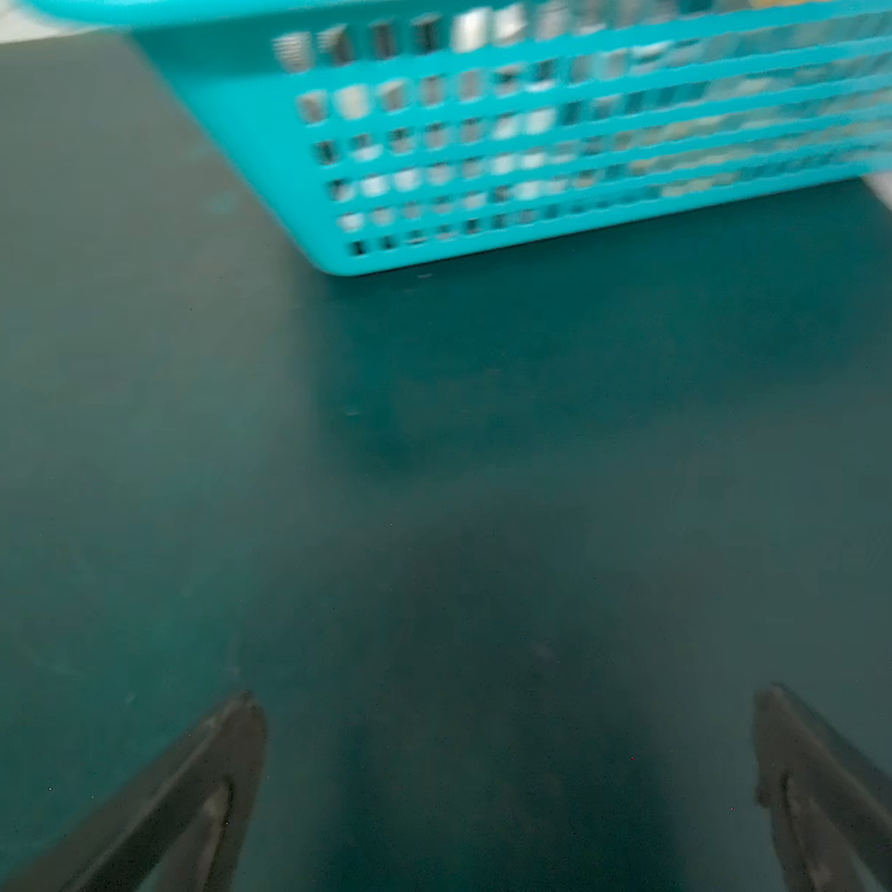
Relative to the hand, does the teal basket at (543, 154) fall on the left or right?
right
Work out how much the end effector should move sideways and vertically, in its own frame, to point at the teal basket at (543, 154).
You'd move 1.9 centimetres to the right and 9.0 centimetres up.
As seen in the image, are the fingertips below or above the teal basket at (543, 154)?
In the image, the fingertips are below the teal basket at (543, 154).
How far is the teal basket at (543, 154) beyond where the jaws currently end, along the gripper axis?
About 13.7 centimetres along the axis.
